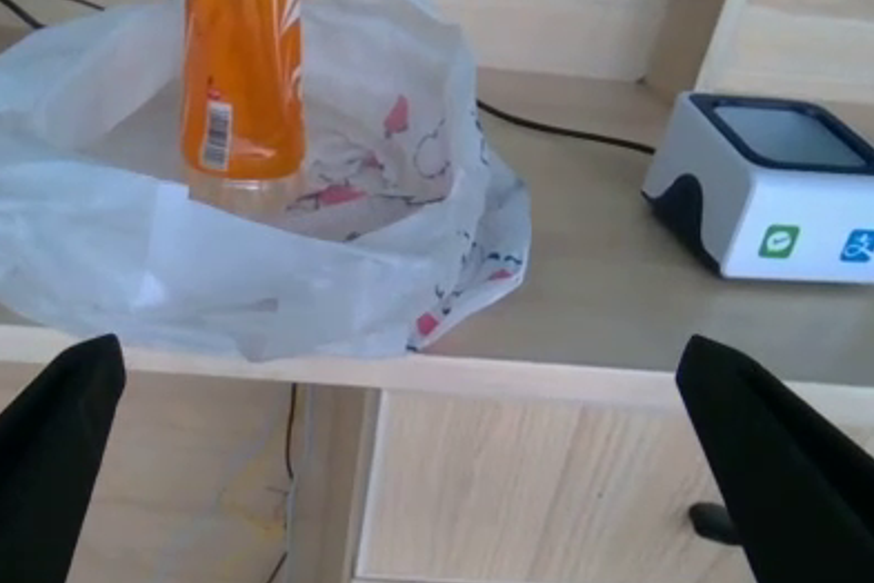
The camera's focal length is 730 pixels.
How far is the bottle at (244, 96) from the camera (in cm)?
37.8
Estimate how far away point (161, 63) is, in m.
0.396
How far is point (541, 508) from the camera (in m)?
0.365
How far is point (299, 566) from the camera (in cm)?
107.4
